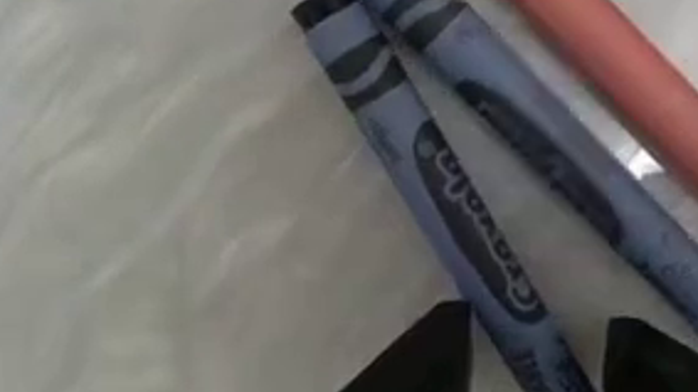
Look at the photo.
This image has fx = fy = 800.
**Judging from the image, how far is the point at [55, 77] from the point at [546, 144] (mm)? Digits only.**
62

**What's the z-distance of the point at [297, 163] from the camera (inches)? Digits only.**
4.3

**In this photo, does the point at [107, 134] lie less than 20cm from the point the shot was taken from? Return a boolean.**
true

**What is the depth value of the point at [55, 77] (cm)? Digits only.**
10.6

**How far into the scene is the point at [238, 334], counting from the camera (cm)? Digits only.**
11.2

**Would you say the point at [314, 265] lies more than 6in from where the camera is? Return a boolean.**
false

